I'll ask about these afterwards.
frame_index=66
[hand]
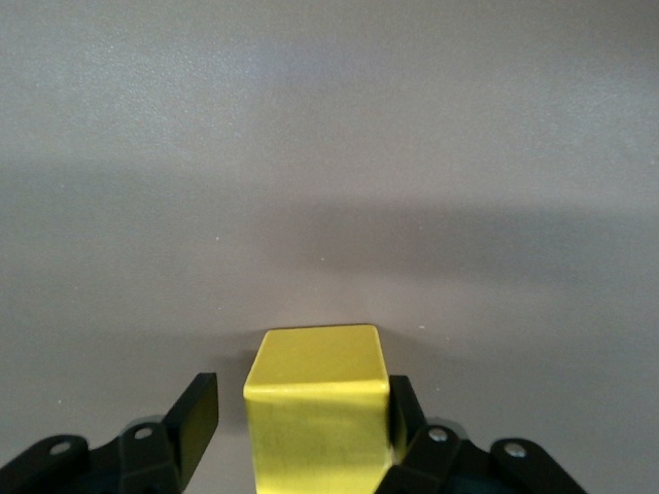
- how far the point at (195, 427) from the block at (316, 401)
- The block at (316, 401) lies at a distance from the point at (195, 427) of about 41 millimetres.
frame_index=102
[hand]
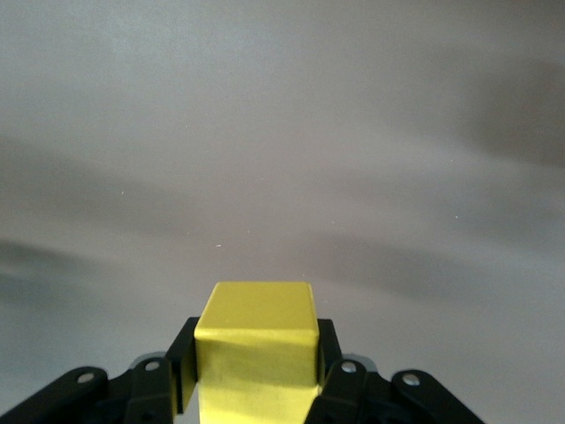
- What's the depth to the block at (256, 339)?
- Along the camera's viewing axis, the block at (256, 339) is 134 millimetres out.
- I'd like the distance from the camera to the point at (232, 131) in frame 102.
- Seen from the camera, the point at (232, 131) in frame 102 lies at a depth of 378 millimetres.
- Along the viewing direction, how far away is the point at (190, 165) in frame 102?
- In camera coordinates, the point at (190, 165) in frame 102 has a depth of 393 millimetres.
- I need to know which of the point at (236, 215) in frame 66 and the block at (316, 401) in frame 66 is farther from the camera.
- Comparing how far the point at (236, 215) in frame 66 and the block at (316, 401) in frame 66 are from the camera, the farther is the point at (236, 215) in frame 66.
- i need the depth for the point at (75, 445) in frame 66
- Measured from the camera, the point at (75, 445) in frame 66 is 105 millimetres away.
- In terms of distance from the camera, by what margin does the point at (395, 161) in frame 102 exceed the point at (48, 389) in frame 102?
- The difference in camera distance, the point at (395, 161) in frame 102 minus the point at (48, 389) in frame 102, is 276 millimetres.
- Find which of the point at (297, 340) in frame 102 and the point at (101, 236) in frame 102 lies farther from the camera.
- Between the point at (297, 340) in frame 102 and the point at (101, 236) in frame 102, the more distant from the lens is the point at (101, 236) in frame 102.
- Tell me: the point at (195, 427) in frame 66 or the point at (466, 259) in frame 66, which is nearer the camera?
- Of the point at (466, 259) in frame 66 and the point at (195, 427) in frame 66, the one nearer the lens is the point at (195, 427) in frame 66.
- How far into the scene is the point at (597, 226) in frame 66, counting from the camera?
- Looking through the camera, the point at (597, 226) in frame 66 is about 166 millimetres away.
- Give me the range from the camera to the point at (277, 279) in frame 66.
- From the lens, the point at (277, 279) in frame 66 is about 174 millimetres away.
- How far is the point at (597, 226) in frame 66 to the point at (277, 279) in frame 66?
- Going straight from the point at (597, 226) in frame 66 to the point at (277, 279) in frame 66 covers 137 millimetres.
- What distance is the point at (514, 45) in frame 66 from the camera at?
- The depth at the point at (514, 45) in frame 66 is 151 millimetres.
